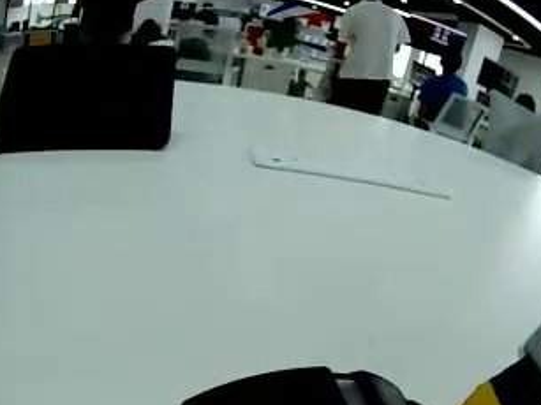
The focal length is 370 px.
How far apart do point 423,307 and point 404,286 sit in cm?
2.5

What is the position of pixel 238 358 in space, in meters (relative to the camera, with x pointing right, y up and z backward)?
(-0.017, -0.078, -0.178)

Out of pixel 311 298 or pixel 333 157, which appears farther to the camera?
pixel 333 157

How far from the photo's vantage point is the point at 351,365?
0.185 metres

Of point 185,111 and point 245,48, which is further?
point 245,48

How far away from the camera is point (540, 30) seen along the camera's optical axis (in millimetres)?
4635

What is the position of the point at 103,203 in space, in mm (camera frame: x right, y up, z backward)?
(-141, 4, -296)

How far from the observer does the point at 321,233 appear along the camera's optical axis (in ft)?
1.044

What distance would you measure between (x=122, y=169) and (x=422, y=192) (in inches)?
15.19

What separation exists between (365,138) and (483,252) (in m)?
0.411

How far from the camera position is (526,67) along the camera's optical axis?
228.01 inches

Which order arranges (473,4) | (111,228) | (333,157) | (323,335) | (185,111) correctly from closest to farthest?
(323,335) < (111,228) < (333,157) < (185,111) < (473,4)

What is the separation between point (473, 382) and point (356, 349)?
0.078m

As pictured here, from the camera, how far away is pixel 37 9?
4516 mm

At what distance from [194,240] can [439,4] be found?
7.704m

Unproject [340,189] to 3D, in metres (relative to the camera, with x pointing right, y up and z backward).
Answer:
(0.080, 0.016, -0.427)

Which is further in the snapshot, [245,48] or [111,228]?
[245,48]

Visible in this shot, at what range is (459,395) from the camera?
174mm

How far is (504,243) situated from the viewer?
404mm

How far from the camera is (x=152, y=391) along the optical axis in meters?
0.150

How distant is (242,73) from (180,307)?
3471mm

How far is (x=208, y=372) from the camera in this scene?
0.545 ft

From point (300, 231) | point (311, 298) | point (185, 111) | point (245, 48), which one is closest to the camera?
point (311, 298)
